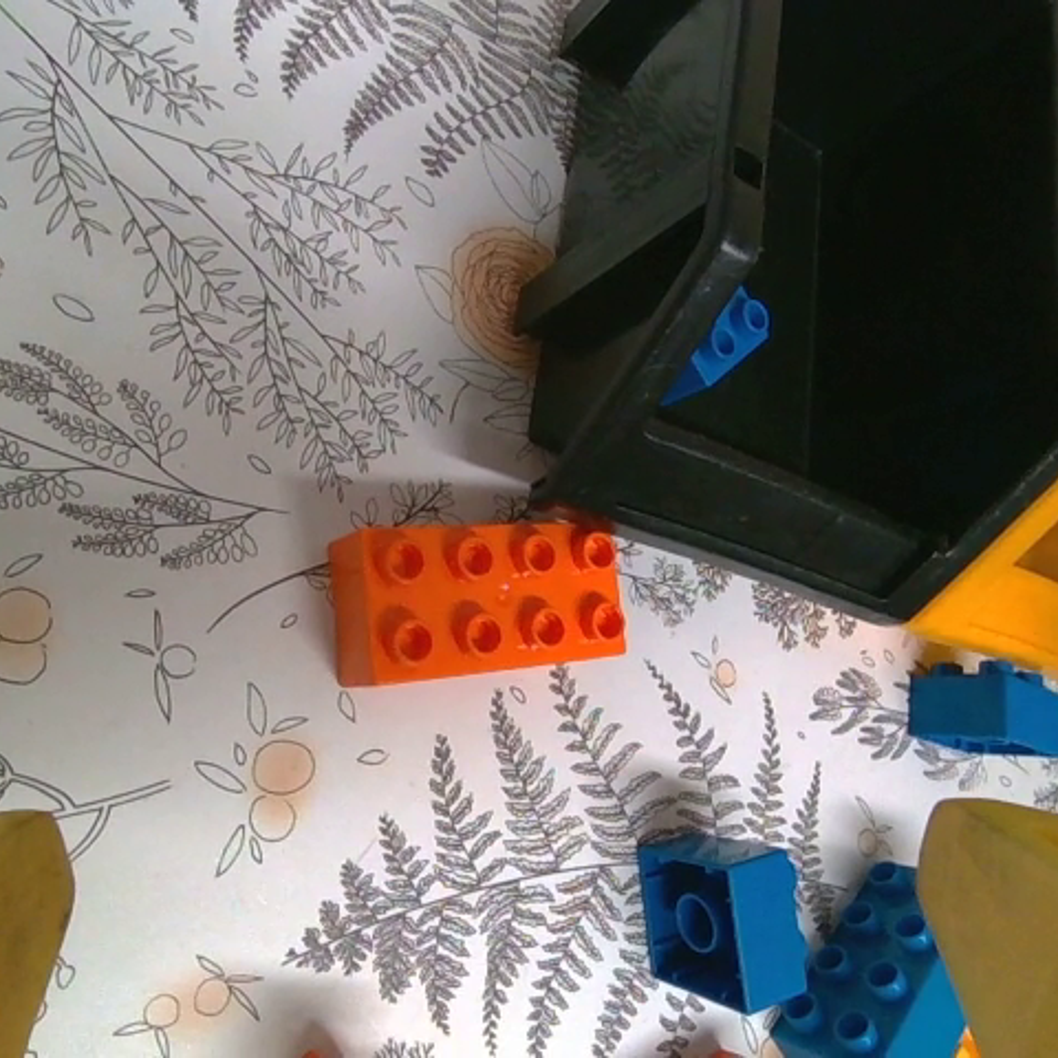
Q1. To lose sight of the blue brick at pixel (x=726, y=942) as quickly as possible by panning, which way should the camera go, right or left?
A1. Left.

Q2. To look directly at the blue brick at pixel (x=726, y=942), should a person facing the camera head-on turn right or left?
A2. Left.

Q3. If pixels are streamed from the bottom row upward, does the blue brick at pixel (x=726, y=942) arrive before the red-orange brick at pixel (x=433, y=600)?
A3. Yes.

